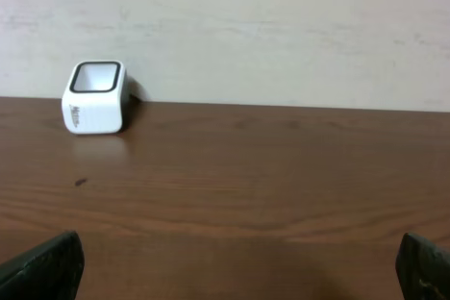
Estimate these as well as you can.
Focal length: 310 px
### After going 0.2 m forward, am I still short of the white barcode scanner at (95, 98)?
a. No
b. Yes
b

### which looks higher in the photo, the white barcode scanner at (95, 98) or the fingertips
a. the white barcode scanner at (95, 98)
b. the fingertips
a

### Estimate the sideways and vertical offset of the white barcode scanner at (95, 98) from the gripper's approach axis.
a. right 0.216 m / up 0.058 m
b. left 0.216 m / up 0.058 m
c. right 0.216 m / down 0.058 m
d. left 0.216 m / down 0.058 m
d

